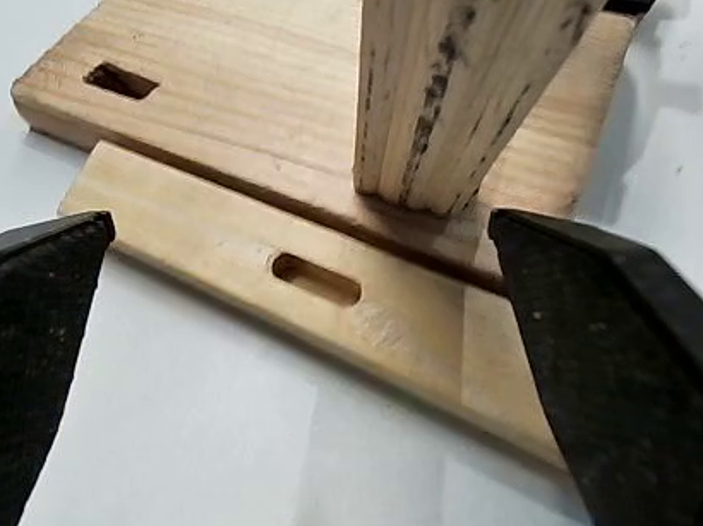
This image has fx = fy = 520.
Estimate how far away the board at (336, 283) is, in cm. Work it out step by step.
Physical size ≈ 3.3 cm
Edges: (307, 344), (356, 242)
Size in the image = sqrt((356 - 307)^2 + (344 - 242)^2) = 113 px
Depth = focal length * physical size / size in the image = 520 * 3.3 / 113 = 15.2 cm
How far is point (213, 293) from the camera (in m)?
0.160
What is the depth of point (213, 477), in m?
0.143
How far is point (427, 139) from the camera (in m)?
0.122
